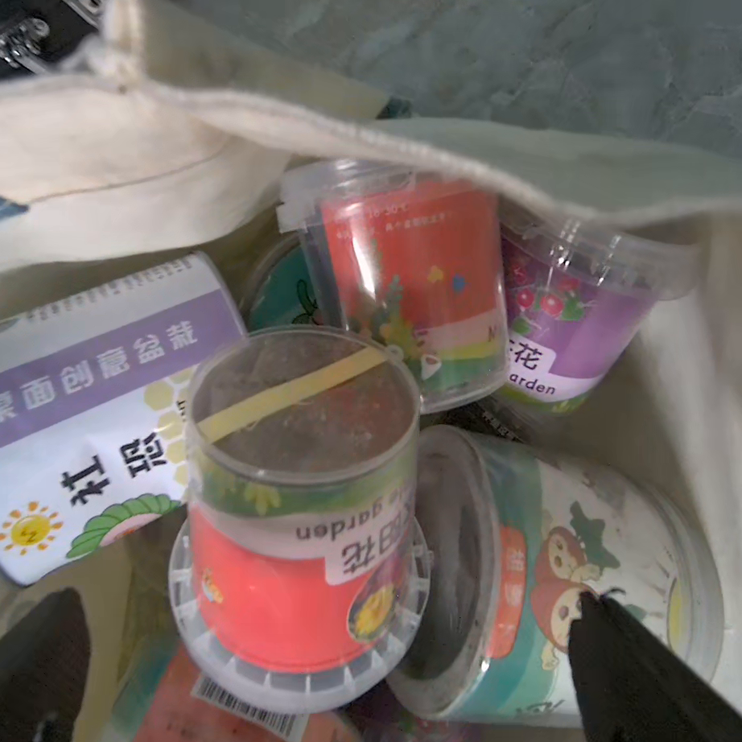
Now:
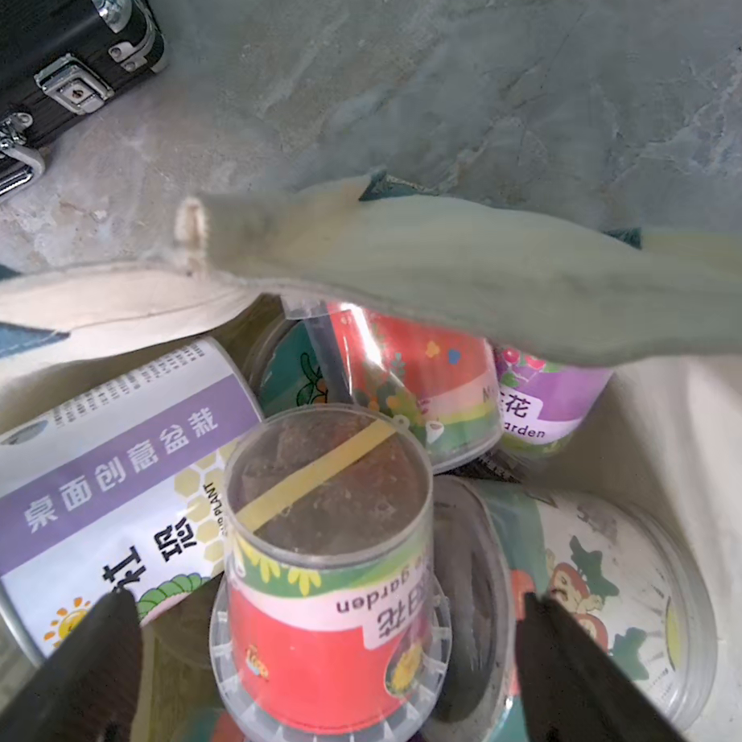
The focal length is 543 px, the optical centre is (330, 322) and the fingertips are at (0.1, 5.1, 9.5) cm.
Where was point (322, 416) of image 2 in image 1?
[308, 338]
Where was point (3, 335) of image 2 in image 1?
out of view
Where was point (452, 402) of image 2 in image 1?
[453, 337]
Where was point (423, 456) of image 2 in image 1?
[413, 388]
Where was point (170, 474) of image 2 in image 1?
[141, 384]
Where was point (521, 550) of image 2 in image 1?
[516, 508]
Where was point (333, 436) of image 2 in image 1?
[317, 358]
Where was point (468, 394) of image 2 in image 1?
[472, 330]
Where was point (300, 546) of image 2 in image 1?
[262, 462]
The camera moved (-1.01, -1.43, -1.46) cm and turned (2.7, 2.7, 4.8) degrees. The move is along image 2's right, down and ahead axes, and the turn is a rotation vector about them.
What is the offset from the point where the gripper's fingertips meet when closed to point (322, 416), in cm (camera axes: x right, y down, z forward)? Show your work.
Match in image 1: (308, 338)
Lens distortion: small, but non-square pixels can throw off triangulation
Depth by eye ≈ 15.8 cm
Right of the camera = (x - centre x) · depth / focal length = (322 - 330) · 15.8 / 543 = -0.2 cm
Down from the camera = (y - centre y) · depth / focal length = (416 - 322) · 15.8 / 543 = 2.7 cm
Offset = (right, down, depth) - fingertips = (-0.2, 2.7, 15.8) - (0.1, 5.1, 9.5) = (-0.3, -2.4, 6.3) cm
Between the fingers? no
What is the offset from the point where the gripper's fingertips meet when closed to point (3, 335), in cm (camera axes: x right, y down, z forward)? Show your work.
Match in image 1: out of view, so can't triangulate
Depth by eye ≈ 11.7 cm
Right of the camera = (x - centre x) · depth / focal length = (3 - 330) · 11.7 / 543 = -7.0 cm
Down from the camera = (y - centre y) · depth / focal length = (335 - 322) · 11.7 / 543 = 0.3 cm
Offset = (right, down, depth) - fingertips = (-7.0, 0.3, 11.7) - (0.1, 5.1, 9.5) = (-7.1, -4.8, 2.2) cm
Between the fingers? no
